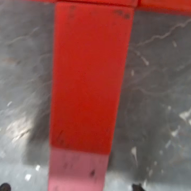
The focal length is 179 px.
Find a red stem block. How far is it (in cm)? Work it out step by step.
Position in the image: (89, 74)
Edge pixels: (50, 120), (114, 129)
Apparent size = sqrt((114 - 50)^2 + (129 - 120)^2) = 65 px
Actual size: about 3.0 cm
Depth = focal length * actual size / apparent size = 179 * 3.0 / 65 = 8.3 cm
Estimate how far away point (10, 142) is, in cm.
10.9
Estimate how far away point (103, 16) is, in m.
0.070
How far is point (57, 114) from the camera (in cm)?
8.2
